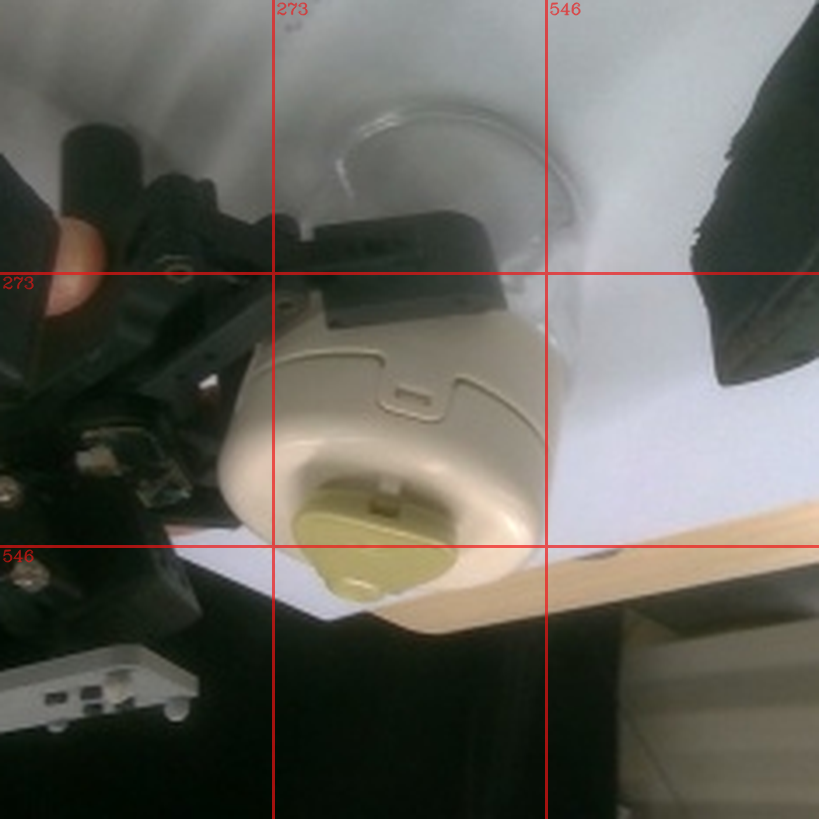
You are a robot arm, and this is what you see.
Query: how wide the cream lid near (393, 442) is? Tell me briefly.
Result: That'd be about 7.5 cm.
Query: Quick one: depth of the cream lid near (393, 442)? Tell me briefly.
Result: 15.2 cm, roughly.
